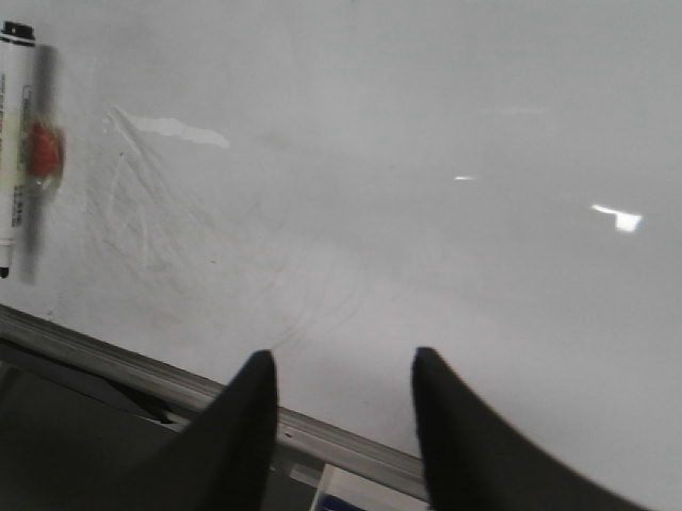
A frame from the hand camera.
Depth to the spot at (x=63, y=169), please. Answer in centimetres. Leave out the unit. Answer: 30.2
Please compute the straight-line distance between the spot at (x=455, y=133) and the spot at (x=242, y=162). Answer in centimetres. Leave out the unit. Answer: 10.8
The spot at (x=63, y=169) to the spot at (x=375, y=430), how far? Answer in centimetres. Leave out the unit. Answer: 28.7
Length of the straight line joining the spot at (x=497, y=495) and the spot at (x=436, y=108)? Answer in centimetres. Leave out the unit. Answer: 19.3
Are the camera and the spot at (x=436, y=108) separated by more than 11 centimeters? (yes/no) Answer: yes
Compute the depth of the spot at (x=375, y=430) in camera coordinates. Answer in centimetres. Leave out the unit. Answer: 7.9
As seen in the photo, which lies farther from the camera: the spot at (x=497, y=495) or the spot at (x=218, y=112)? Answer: spot at (x=218, y=112)
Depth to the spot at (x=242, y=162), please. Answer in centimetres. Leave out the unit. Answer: 26.8
